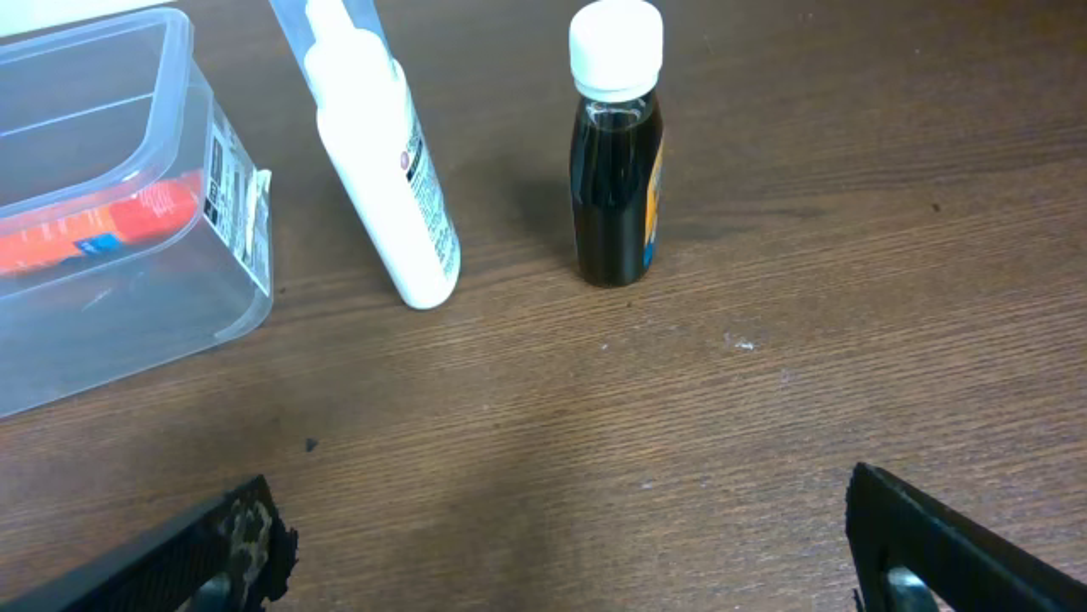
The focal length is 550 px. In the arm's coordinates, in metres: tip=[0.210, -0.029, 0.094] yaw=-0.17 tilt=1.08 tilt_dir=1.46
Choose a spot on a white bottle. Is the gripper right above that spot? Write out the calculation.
White bottle: at (367, 121)
Going straight down, the gripper lands at: (575, 604)
Error right in the picture ≈ -0.058 m
Error up in the picture ≈ 0.129 m
Picture right, in the arm's axes = (cos(yaw), sin(yaw)) = (cos(-0.17), sin(-0.17)) = (0.986, -0.169)
Picture up, in the arm's axes = (-sin(yaw), cos(yaw)) = (0.169, 0.986)
Move = error right * picture right + error up * picture up = -0.058 * (0.986, -0.169) + 0.129 * (0.169, 0.986) = (-0.035, 0.137) m
Goal = tip + move = (0.210, -0.029) + (-0.035, 0.137) = (0.175, 0.108) m
Distance to move = sqrt((-0.035)^2 + 0.137^2) = 0.141 m
Lined up (within 0.02 m)? 0.141 >= 0.02, so no
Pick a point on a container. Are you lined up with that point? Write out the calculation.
Container: at (138, 249)
Going straight down, the gripper lands at: (575, 604)
Error right in the picture ≈ -0.152 m
Error up in the picture ≈ 0.107 m
Picture right, in the arm's axes = (cos(yaw), sin(yaw)) = (cos(-0.17), sin(-0.17)) = (0.986, -0.169)
Picture up, in the arm's axes = (-sin(yaw), cos(yaw)) = (0.169, 0.986)
Move = error right * picture right + error up * picture up = -0.152 * (0.986, -0.169) + 0.107 * (0.169, 0.986) = (-0.132, 0.131) m
Goal = tip + move = (0.210, -0.029) + (-0.132, 0.131) = (0.078, 0.102) m
Distance to move = sqrt((-0.132)^2 + 0.131^2) = 0.186 m
Lined up (within 0.02 m)? 0.186 >= 0.02, so no
